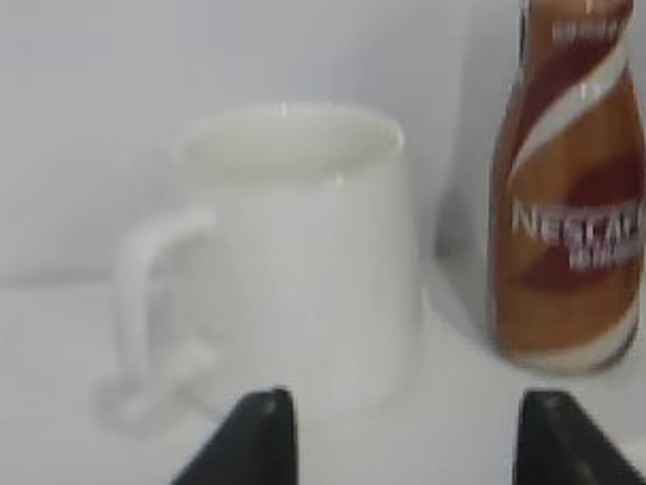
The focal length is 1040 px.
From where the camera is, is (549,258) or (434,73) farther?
(434,73)

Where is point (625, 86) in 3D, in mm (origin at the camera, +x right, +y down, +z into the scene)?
(104, -54, 352)

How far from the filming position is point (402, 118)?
45.6 centimetres

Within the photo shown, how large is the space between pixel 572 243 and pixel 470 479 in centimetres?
8.9

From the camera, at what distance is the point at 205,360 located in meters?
0.353

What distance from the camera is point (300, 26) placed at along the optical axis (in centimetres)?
43.5

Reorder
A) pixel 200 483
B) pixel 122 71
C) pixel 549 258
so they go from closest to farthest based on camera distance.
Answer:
1. pixel 200 483
2. pixel 549 258
3. pixel 122 71

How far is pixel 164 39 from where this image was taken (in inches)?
16.98

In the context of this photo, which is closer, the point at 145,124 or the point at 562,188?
the point at 562,188

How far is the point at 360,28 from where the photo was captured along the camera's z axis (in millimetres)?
437

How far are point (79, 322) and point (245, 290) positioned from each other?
0.397 ft

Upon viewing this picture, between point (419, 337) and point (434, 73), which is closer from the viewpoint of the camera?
point (419, 337)

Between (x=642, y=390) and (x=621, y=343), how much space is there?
0.061ft

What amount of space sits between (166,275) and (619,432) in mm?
162

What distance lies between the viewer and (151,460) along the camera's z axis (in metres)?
0.347

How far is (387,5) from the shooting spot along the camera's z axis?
1.426 feet

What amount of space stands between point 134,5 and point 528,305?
197mm

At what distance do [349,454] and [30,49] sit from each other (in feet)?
0.690

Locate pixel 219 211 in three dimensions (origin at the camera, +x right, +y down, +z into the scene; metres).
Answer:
(-0.032, -0.010, 0.332)

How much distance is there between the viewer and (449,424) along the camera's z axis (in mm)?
358

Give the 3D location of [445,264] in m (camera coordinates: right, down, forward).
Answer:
(0.055, 0.010, 0.471)

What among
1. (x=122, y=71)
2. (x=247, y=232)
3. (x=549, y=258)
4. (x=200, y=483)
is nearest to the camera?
(x=200, y=483)

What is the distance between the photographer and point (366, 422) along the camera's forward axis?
14.23 inches
